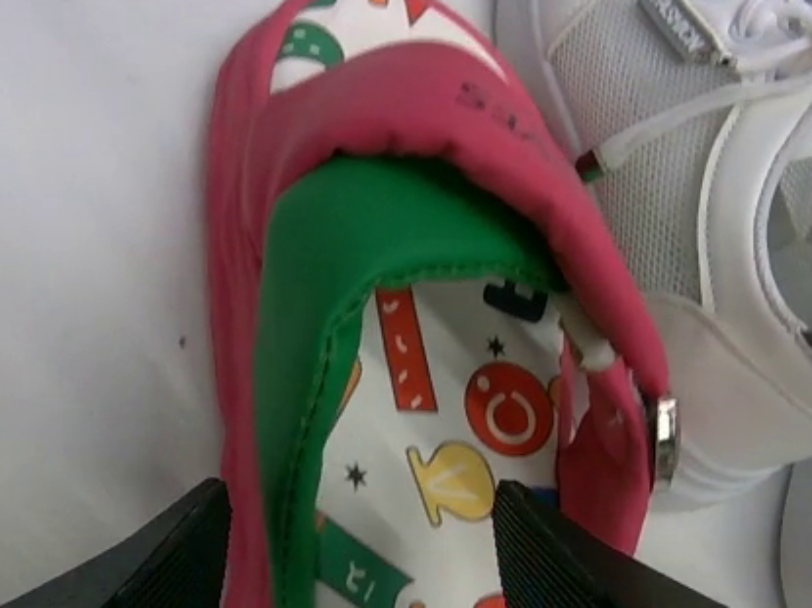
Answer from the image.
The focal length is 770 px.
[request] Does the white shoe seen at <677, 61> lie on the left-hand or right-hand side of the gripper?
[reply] right
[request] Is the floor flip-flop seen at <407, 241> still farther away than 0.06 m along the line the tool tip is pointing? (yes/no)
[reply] no
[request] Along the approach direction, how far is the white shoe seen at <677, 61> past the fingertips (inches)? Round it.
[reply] 5 in
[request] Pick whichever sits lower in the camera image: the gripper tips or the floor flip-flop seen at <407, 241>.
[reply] the gripper tips
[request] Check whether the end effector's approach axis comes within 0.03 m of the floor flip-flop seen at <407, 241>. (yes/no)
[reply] no
